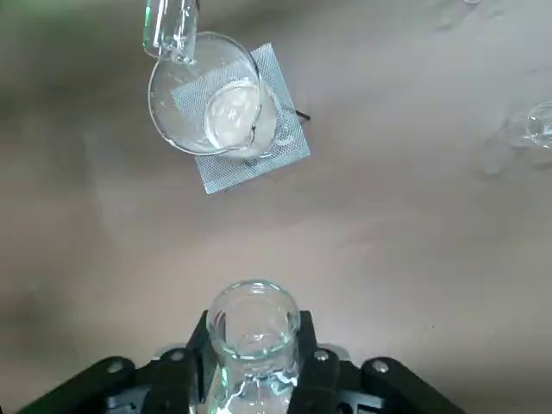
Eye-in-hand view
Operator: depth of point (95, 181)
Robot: 0.551 meters
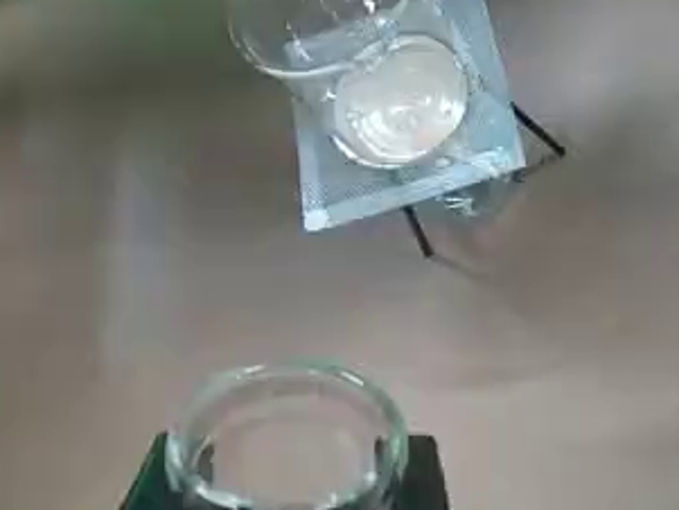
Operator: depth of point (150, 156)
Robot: 0.720 meters
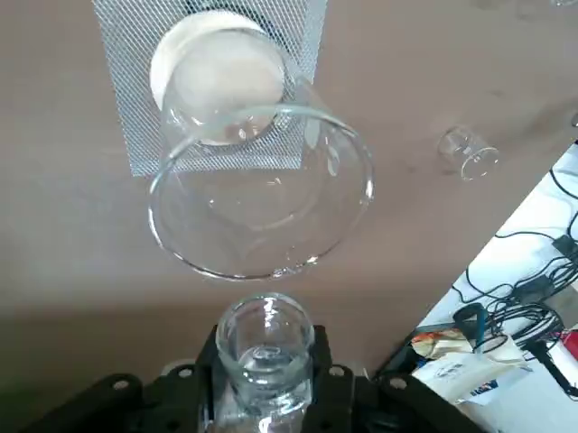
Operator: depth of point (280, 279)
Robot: 0.598 meters
